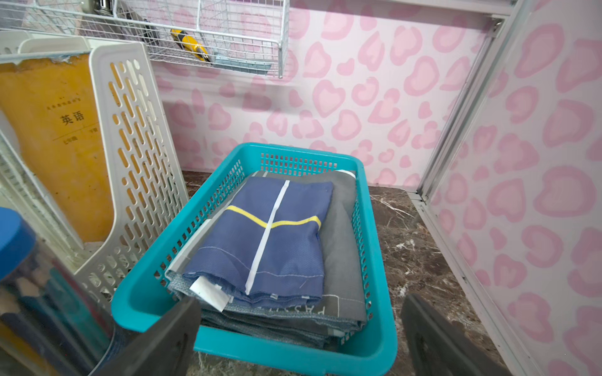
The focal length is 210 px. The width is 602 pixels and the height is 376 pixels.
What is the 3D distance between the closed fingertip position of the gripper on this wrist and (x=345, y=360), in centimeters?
11.4

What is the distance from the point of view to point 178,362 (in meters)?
0.080

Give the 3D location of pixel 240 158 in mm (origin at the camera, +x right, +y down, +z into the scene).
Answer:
(-119, -59, 434)

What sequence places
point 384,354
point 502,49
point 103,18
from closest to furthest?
point 384,354 < point 103,18 < point 502,49

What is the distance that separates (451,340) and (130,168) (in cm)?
34.9

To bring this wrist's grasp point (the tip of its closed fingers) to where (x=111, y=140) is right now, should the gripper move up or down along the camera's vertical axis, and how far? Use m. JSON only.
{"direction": "up", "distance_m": 0.103}

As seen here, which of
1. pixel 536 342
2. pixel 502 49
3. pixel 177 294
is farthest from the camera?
pixel 502 49

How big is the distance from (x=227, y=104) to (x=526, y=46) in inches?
23.02

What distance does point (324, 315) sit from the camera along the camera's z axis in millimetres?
219

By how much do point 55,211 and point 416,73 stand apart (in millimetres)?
613

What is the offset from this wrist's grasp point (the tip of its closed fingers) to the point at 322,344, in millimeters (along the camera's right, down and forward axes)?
(26, 112, 141)

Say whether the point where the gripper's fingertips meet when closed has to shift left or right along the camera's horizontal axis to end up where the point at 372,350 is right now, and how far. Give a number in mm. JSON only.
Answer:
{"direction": "right", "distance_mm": 66}

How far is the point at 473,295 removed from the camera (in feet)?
1.150

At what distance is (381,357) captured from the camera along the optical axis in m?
0.172

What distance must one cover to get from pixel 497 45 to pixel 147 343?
61.2cm

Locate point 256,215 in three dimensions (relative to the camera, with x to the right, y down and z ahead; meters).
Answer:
(-0.063, 0.038, 0.318)

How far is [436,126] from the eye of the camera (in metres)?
0.509

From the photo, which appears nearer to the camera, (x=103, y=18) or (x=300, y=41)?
(x=103, y=18)

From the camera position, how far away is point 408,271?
0.364 meters

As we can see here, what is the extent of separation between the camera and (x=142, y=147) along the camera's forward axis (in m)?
0.294

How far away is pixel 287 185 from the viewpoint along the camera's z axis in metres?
0.378

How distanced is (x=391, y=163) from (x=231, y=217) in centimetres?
44.8

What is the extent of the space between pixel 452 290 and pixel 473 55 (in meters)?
0.429

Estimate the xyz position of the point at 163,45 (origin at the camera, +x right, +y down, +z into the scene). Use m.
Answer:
(-0.203, -0.200, 0.316)

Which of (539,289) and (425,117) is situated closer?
(539,289)

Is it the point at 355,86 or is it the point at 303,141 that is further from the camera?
the point at 303,141

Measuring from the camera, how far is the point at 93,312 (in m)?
0.178
